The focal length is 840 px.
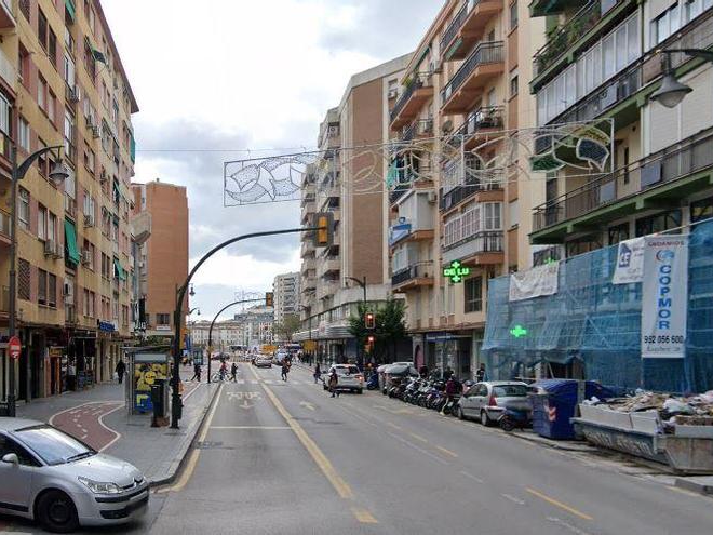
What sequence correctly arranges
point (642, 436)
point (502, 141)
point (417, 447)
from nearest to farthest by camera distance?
point (642, 436)
point (417, 447)
point (502, 141)

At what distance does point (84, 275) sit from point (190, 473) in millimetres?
34927

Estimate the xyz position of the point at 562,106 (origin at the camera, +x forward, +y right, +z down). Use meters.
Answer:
(30.30, 7.47, -5.84)

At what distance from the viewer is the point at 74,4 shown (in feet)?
155

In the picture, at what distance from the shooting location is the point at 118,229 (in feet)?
214

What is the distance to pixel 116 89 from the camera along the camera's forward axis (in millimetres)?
66026

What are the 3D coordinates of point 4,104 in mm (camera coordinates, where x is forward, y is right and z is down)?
(29868, -12455, -5779)

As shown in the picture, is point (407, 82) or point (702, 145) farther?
point (407, 82)

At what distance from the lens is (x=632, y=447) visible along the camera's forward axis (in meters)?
18.0

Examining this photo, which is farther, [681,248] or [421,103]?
[421,103]

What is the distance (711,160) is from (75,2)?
38.5 metres

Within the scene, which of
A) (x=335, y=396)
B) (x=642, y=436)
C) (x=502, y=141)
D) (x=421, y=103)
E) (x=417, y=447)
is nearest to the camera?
(x=642, y=436)

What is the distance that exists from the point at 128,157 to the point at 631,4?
5495 cm

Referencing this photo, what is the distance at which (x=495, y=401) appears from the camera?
27.2 metres

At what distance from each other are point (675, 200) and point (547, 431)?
7.44 m

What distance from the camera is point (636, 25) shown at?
83.2 feet

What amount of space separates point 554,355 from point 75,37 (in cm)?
3333

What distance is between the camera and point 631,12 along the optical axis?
85.2ft

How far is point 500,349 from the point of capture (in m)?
34.6

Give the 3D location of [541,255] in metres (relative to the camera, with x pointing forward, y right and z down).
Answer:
(35.70, 7.92, -0.51)

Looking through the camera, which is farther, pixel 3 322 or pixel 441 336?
pixel 441 336

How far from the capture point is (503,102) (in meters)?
41.2

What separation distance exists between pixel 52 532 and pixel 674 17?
820 inches
